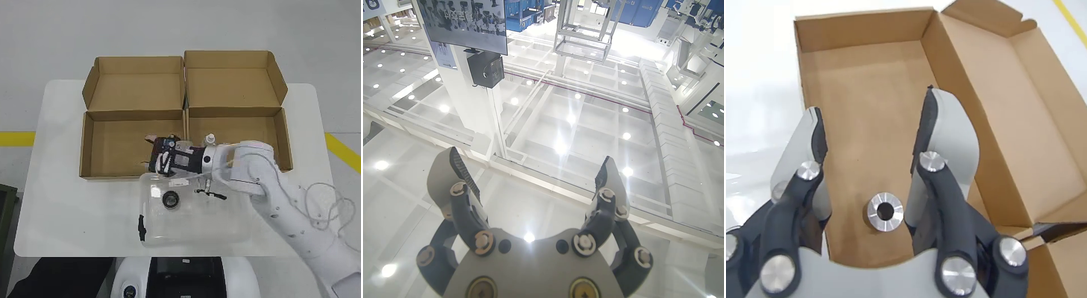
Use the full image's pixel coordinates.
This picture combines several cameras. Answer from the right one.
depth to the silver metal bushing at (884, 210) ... 0.261 meters
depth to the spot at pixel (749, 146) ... 0.290 meters
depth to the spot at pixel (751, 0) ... 0.346 meters
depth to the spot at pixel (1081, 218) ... 0.266 meters
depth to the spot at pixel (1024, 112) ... 0.371 meters
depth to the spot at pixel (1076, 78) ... 1.346 meters
